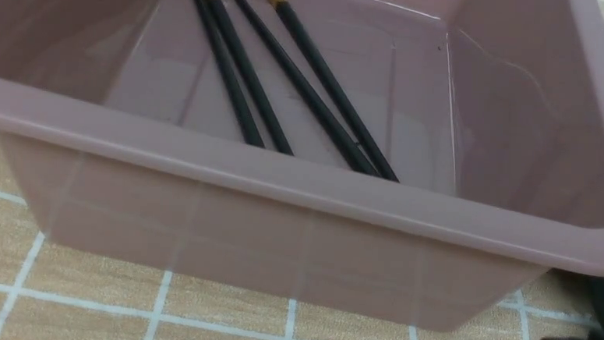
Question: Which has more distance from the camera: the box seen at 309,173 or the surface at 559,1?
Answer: The surface at 559,1.

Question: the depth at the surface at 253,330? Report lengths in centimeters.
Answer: Roughly 25.4cm.

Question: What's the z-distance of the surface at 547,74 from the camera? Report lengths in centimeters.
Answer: Roughly 30.2cm.

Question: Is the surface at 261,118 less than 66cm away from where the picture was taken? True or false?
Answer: True.

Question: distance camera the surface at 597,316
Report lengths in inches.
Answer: Roughly 11.5in.

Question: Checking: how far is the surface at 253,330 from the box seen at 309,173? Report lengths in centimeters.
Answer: Roughly 9.0cm.

